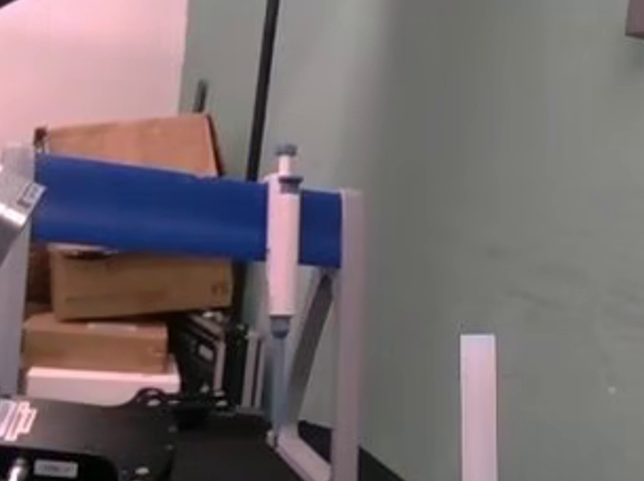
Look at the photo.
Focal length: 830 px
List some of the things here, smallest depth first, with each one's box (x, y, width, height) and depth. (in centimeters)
- cardboard box: [23, 312, 146, 61]; 183.2 cm
- cardboard box: [36, 114, 196, 207]; 187.8 cm

